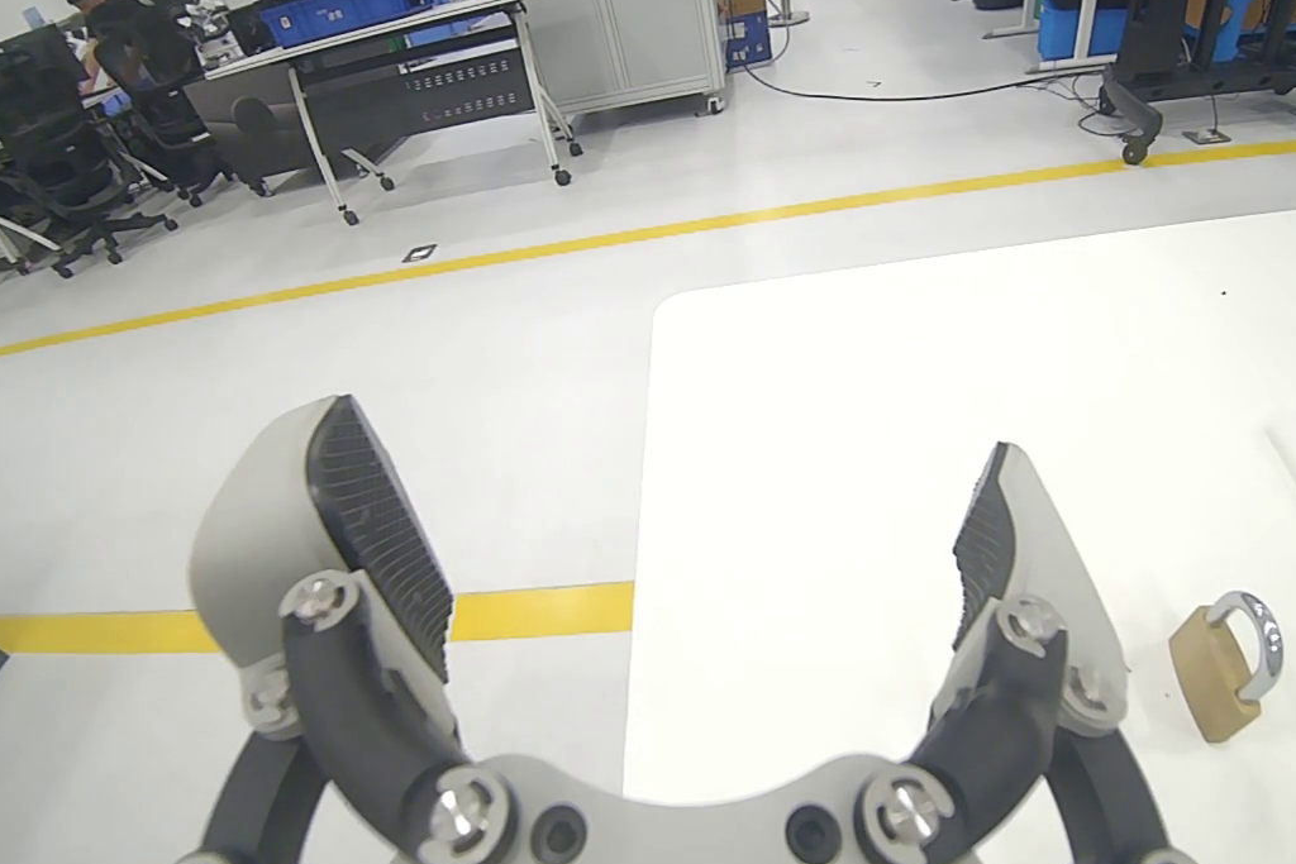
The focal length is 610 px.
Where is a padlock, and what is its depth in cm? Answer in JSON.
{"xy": [1221, 688], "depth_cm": 22.4}
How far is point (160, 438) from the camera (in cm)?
171.6
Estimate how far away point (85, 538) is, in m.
1.474
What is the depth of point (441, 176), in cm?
279.6
